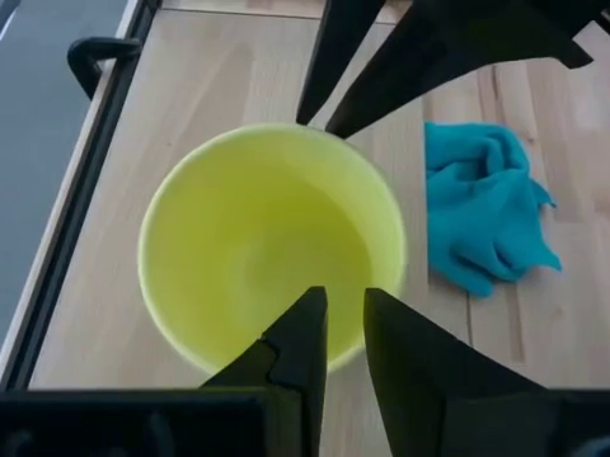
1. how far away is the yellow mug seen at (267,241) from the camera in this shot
0.183 metres
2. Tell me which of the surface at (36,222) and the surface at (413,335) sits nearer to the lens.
The surface at (413,335)
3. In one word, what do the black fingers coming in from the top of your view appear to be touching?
Bowl
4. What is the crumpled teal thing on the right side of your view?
A piece of cloth
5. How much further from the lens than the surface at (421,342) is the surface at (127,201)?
0.168 metres
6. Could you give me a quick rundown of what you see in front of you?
I see a yellow bowl on a light wooden surface, with a crumpled teal cloth to its right. Black gripper jaws reach in from the bottom of the view, and another pair of black fingers comes in from the top. There is also a grey area with a dark edge and a black handle-like part on the left.
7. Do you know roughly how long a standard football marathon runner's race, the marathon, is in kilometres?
A marathon is about 42.2 kilometres long.
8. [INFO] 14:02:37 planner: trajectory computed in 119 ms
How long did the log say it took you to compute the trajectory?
119 ms
